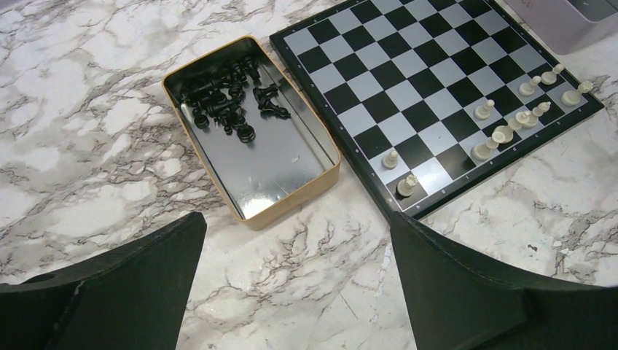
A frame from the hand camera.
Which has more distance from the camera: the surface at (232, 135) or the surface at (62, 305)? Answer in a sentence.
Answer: It's the surface at (232, 135).
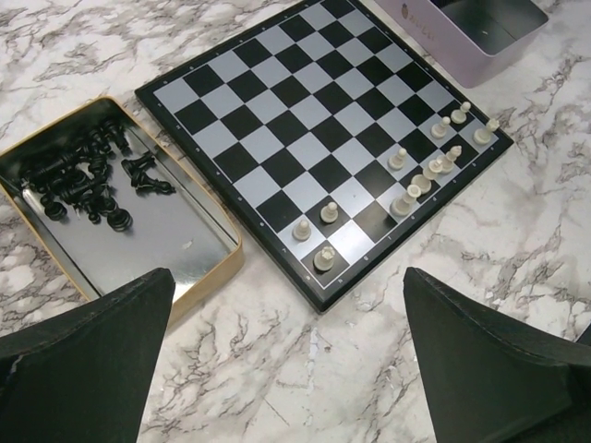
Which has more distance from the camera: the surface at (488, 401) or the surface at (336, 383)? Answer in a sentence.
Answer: It's the surface at (336, 383).
